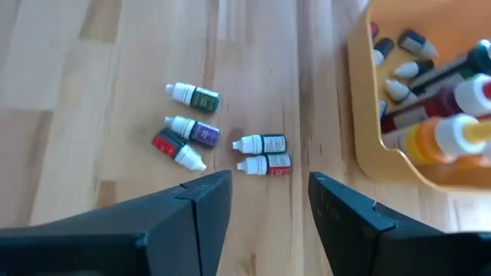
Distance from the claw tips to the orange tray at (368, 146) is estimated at 5.8 inches.
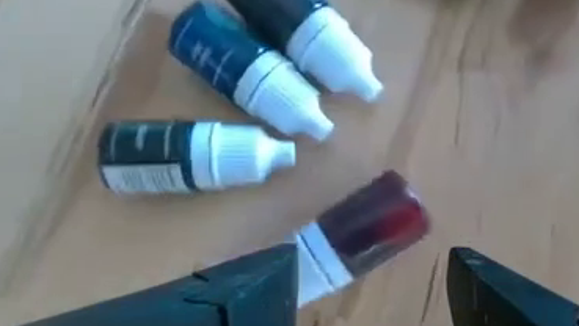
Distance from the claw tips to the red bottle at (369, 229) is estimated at 0.7 inches.
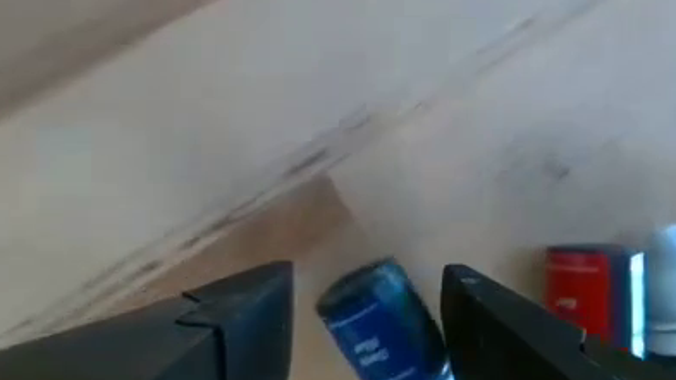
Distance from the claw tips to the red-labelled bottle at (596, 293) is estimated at 1.7 inches.
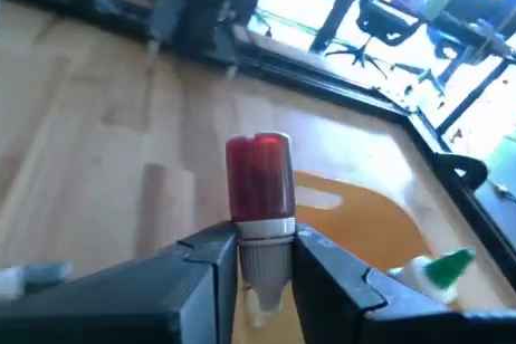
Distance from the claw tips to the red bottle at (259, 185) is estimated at 0.8 inches.
